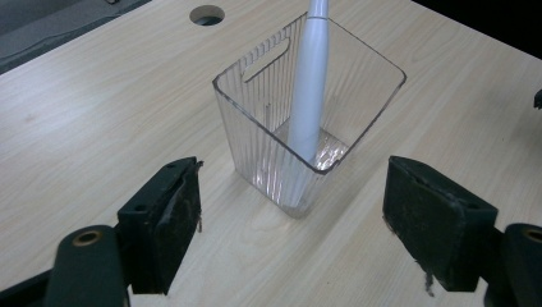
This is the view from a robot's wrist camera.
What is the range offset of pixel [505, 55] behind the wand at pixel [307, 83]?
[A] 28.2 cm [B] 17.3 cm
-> B
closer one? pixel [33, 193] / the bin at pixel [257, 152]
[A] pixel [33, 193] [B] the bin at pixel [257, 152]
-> B
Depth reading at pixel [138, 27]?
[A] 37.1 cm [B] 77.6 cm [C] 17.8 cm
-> A
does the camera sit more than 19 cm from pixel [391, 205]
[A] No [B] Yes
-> A
